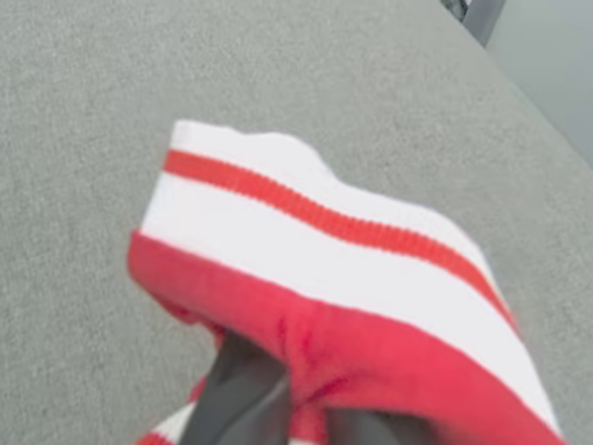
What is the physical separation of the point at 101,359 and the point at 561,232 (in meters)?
0.218

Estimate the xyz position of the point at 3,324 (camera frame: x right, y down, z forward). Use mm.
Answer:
(-118, 41, 265)

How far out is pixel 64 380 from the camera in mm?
252

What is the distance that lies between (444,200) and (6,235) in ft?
0.663

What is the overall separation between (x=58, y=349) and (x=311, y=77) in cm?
19.8

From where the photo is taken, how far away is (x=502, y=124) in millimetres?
364

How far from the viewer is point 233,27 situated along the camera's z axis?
0.391 m

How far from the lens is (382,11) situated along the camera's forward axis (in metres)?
0.419

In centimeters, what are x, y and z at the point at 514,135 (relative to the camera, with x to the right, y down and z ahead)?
(11.6, -4.7, 36.0)

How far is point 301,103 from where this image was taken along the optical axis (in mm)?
354

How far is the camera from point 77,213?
0.982ft

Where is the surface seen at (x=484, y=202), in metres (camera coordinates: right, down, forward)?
(0.091, -0.010, 0.324)

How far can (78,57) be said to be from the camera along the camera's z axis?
1.199ft

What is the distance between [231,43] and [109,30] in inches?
2.79

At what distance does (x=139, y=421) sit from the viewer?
241 mm

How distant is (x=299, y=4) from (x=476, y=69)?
0.116 m

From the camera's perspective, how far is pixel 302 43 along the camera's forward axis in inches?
15.27
